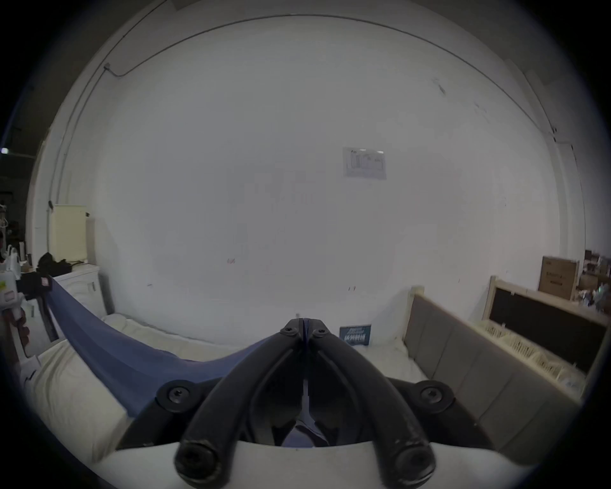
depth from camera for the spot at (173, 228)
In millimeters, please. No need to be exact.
about 839 mm

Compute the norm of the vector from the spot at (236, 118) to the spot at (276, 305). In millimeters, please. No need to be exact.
about 1029 mm

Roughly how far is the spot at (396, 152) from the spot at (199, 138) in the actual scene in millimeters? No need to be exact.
about 1104 mm

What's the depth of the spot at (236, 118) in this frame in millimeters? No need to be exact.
about 791 mm

